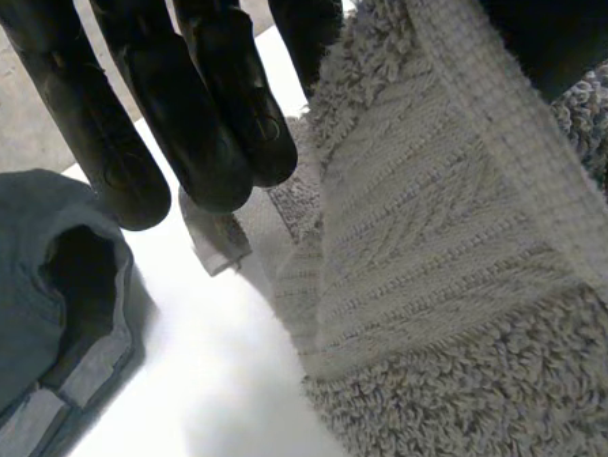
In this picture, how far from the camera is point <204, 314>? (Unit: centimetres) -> around 27.0 cm
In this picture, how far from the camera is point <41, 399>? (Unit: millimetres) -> around 248 mm
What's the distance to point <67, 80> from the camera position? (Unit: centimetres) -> around 11.8 cm
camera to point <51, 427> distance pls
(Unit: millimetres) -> around 230 mm
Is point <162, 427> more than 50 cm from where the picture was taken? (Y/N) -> N
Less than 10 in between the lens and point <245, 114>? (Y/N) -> Y
